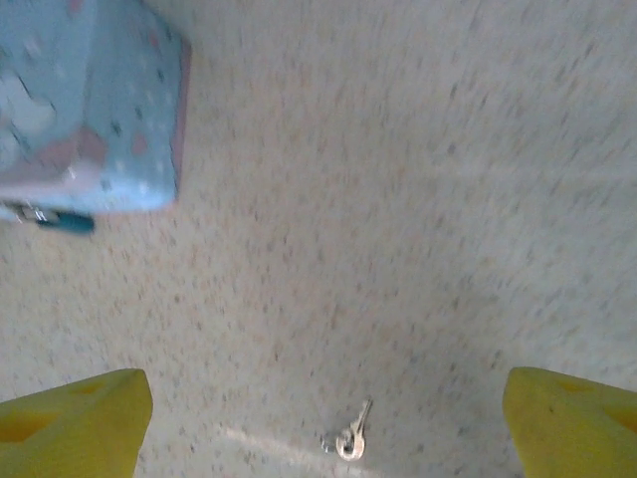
Input: how far away is the padlock at (53, 219) from the camera in this shot
1. 47 centimeters
2. 26 centimeters
3. 84 centimeters
Output: 2
Input: Determine whether the key at (348, 439) or the point at (570, 427) is closer to the camera.
1. the point at (570, 427)
2. the key at (348, 439)
Output: 1
Input: Please report how much more distance separates the camera from the point at (228, 199) than from the point at (376, 383).
1. 8 centimeters
2. 5 centimeters
3. 3 centimeters
Output: 2
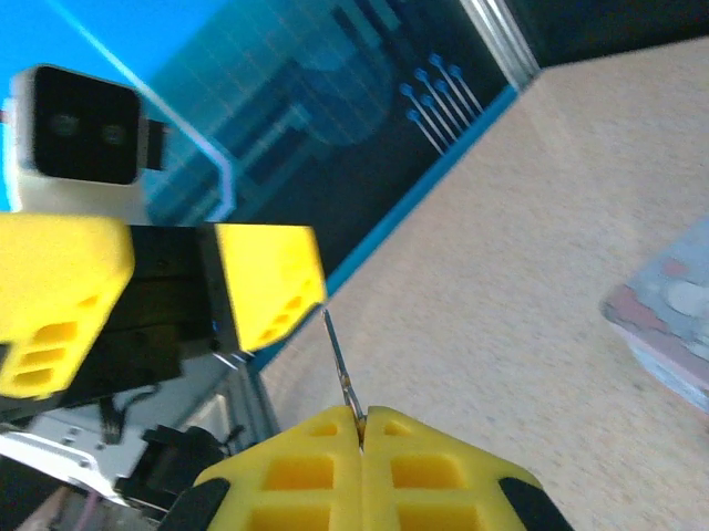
Input: how far away is the desk at (532, 221) from the camera in this shot
1. 50 centimeters
2. 27 centimeters
Output: 1
Input: Determine whether the point at (352, 59) or the point at (397, 337) is closer to the camera.
1. the point at (352, 59)
2. the point at (397, 337)
Output: 2
Input: Please report how much more distance separates the camera from the point at (649, 355) than from the point at (80, 260).
1. 33 centimeters
2. 23 centimeters
3. 16 centimeters
Output: 3
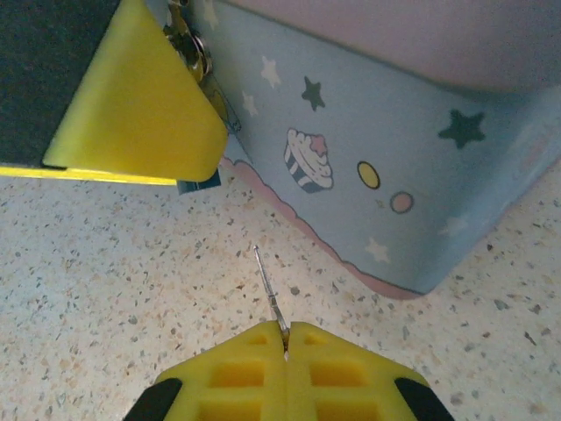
Input: how far away is the padlock at (191, 48) from the camera in this shot
1. 19 centimeters
2. 39 centimeters
3. 10 centimeters
Output: 3
Input: Determine whether the point at (168, 94) or the point at (93, 290) is closer to the camera.
1. the point at (168, 94)
2. the point at (93, 290)
Output: 1
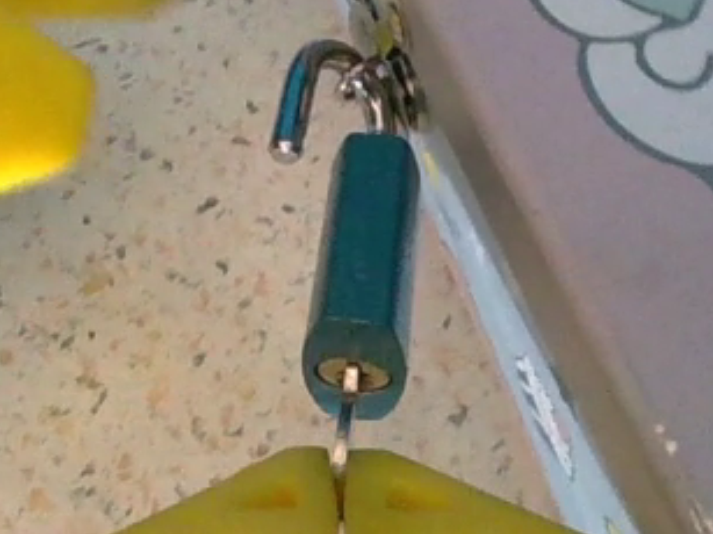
Input: how far away is the padlock at (363, 228) from the camera in this shot
1. 6 centimeters
2. 4 centimeters
3. 3 centimeters
4. 10 centimeters
Output: 4
Input: Determine whether the point at (456, 486) or the point at (412, 96) is closer to the camera.
1. the point at (456, 486)
2. the point at (412, 96)
Output: 1
